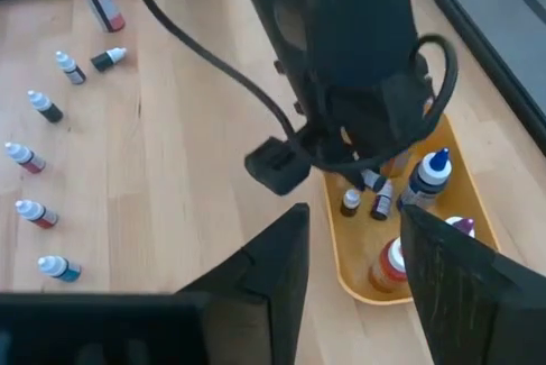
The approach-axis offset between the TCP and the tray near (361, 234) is 10 inches.
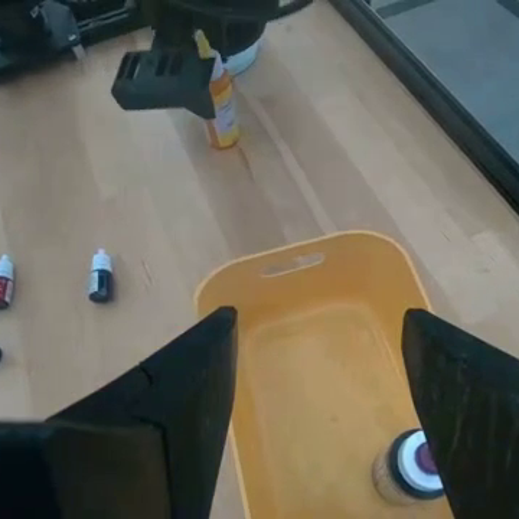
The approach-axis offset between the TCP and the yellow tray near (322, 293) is 9 inches.
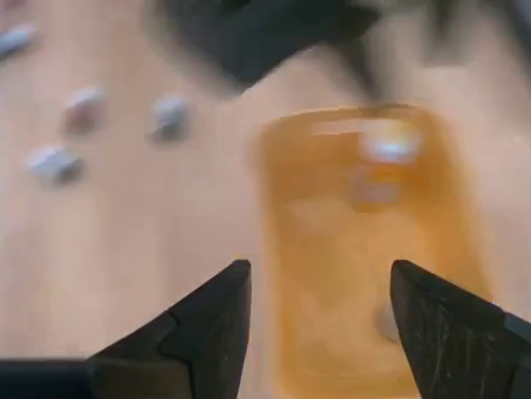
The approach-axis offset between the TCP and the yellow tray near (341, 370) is 6 inches.
